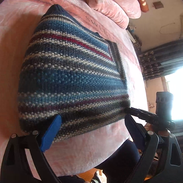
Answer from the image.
Input: I'm checking: the spot at pixel [122, 26] further than 1m from the camera? True or false?
Output: false
Input: Give me the depth of the spot at pixel [160, 49]. (in metres)
Output: roughly 1.69m
Input: How far does the spot at pixel [150, 74] lie from the point of view of this shot? (in metres)
Output: roughly 1.94m
Input: Estimate the distance from the camera to the spot at pixel [120, 29]. (in metres)
Output: roughly 0.58m
Input: The spot at pixel [42, 65] is how far from the camera? (in metres)
Output: roughly 0.08m
Input: how far between the spot at pixel [160, 49] and the spot at pixel [161, 48]
(in metres)
Output: roughly 0.02m
Input: Report the point-to-point distance between the spot at pixel [122, 26] and the spot at pixel [137, 39]. (in metres)
Output: roughly 1.56m
Input: Range to the spot at pixel [161, 48]? (in metres)
Output: roughly 1.68m
